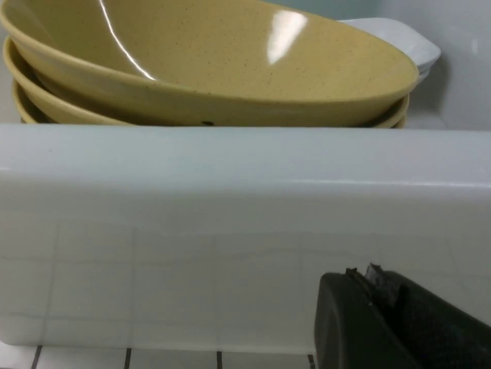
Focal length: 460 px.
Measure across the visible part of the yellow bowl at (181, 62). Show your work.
Actual size ~ 19.2 cm
Edges: (28, 61), (414, 63)
Size in the image = sqrt((414 - 28)**2 + (63 - 61)**2) = 386 px
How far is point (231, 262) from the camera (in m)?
0.184
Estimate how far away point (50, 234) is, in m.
0.179
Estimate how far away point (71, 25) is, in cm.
28.7
